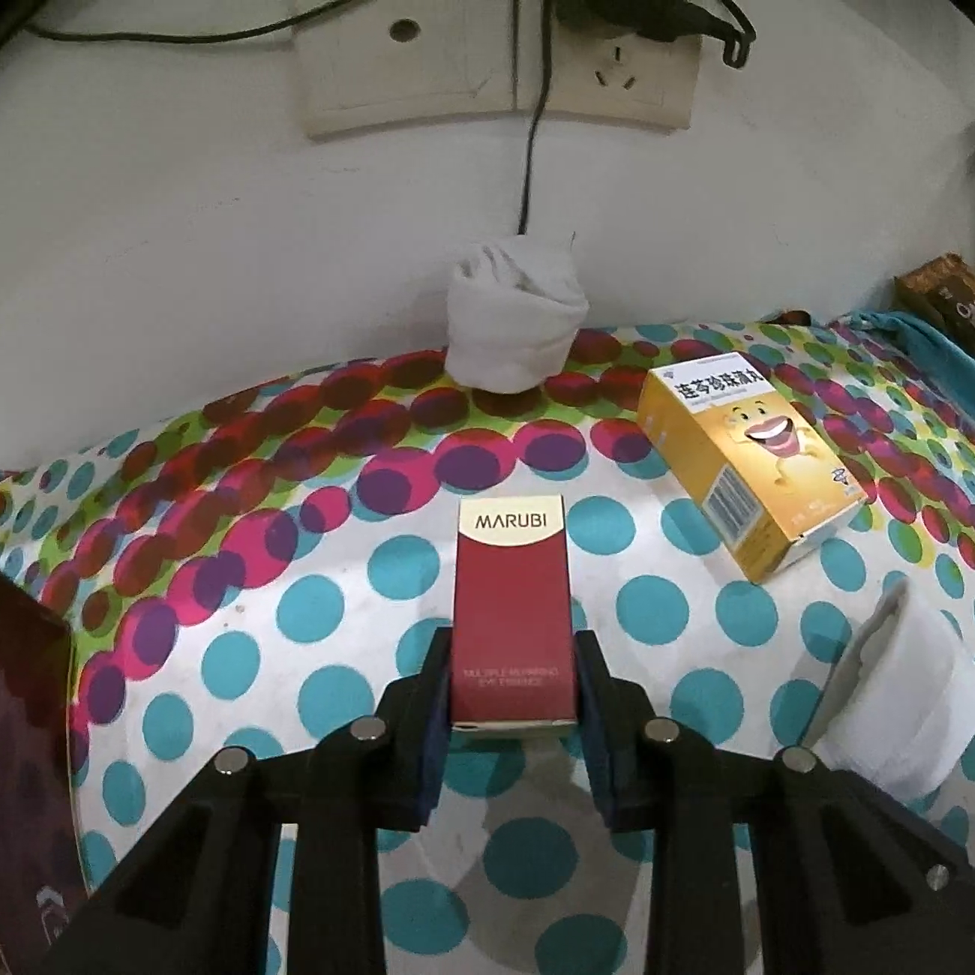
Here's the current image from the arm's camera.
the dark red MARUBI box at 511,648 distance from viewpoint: 0.103m.
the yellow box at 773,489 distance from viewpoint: 0.133m.
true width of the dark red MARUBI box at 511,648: 0.028m.
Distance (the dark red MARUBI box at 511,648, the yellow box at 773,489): 0.098m.
